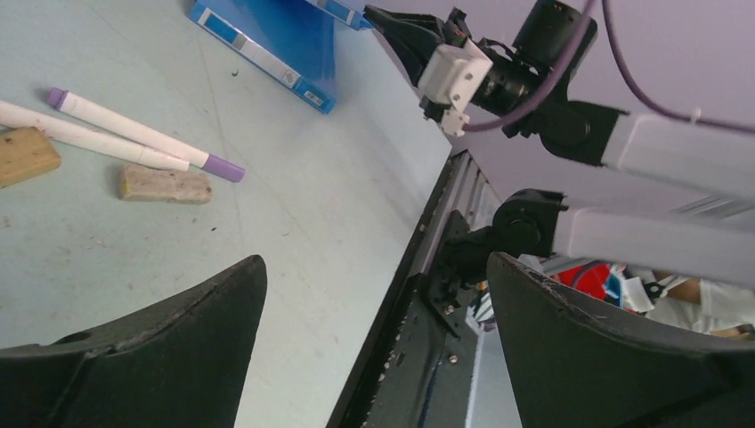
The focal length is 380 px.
Operator: Suppose the blue plastic folder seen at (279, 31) leans over sideways onto the small brown block seen at (29, 158). Which side of the blue plastic folder should be propped, left or right, camera's view?
Robot: left
Operator: If a cord tied at the lens exactly reached the small brown block seen at (29, 158), would it be too short for the blue plastic folder?
Robot: yes
Operator: If a tape measure were stretched from the blue plastic folder to the small brown block seen at (29, 158), which way would it unroll in the image, right or left?
Robot: left
